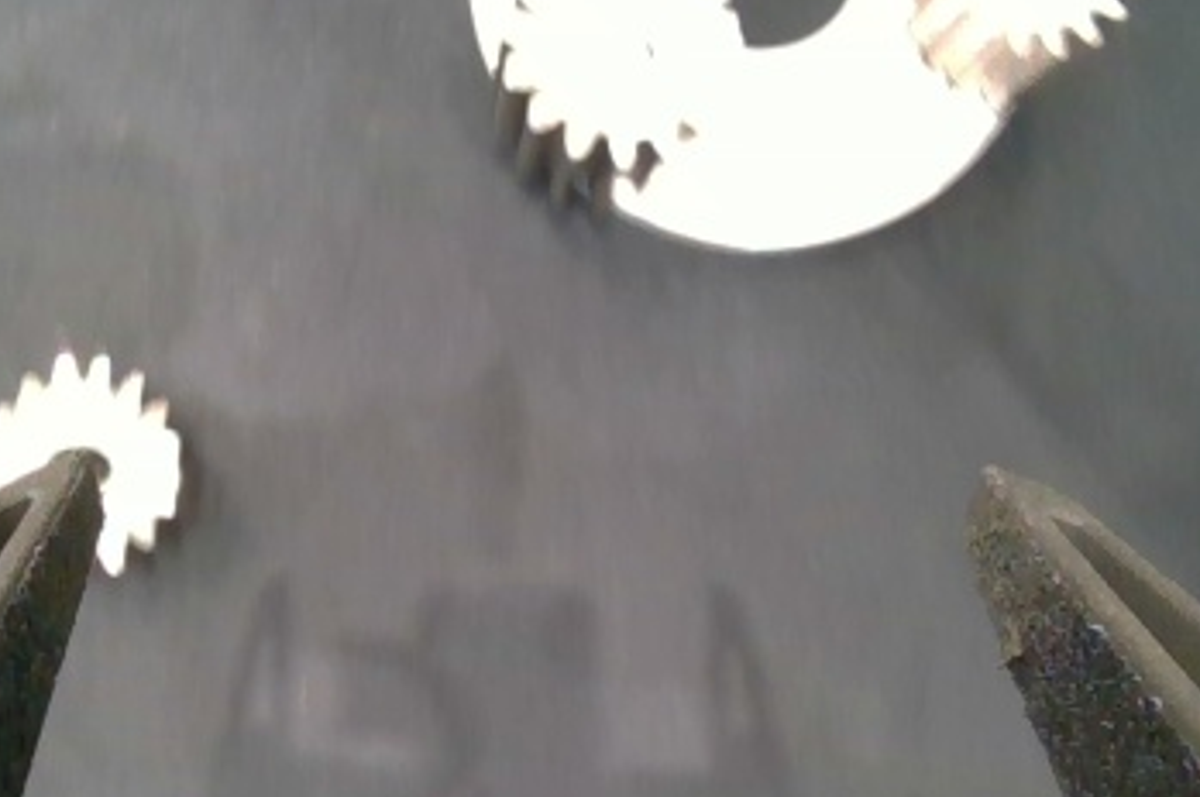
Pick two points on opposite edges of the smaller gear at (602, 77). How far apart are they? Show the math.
Real size ≈ 6.0 cm
Edge pixels: (501, 131), (729, 11)
Apparent size = √((729 - 501)² + (131 - 11)²) = 258 px
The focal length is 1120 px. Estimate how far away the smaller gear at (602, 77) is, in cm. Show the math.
Distance from the camera = focal length × real size / apparent size = 1120 × 6.0 / 258 = 26.0 cm
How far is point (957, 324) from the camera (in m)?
0.273
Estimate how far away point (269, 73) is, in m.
0.270
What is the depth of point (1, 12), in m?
0.270
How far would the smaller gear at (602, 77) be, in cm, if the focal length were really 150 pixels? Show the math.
Distance from the camera = focal length × real size / apparent size = 150 × 6.0 / 258 = 3.5 cm
